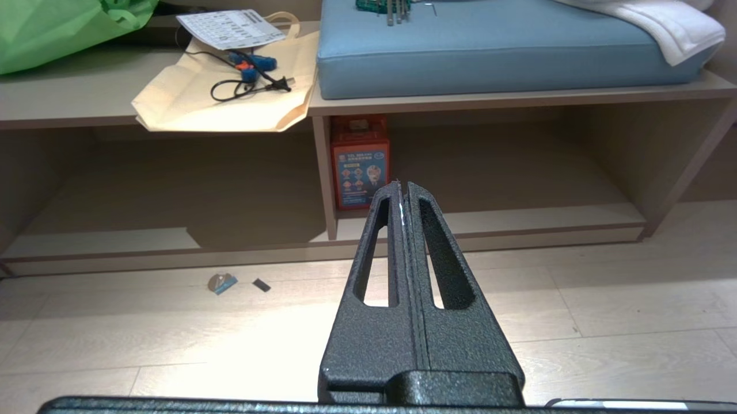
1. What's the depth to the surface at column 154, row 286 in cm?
89.3 centimeters
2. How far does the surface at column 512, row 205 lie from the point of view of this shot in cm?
98.1 centimeters
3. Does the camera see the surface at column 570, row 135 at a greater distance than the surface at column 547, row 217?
yes
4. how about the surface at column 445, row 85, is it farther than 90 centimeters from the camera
no
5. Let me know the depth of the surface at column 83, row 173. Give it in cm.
110.0 centimeters
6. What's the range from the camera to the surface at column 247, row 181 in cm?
106.2 centimeters
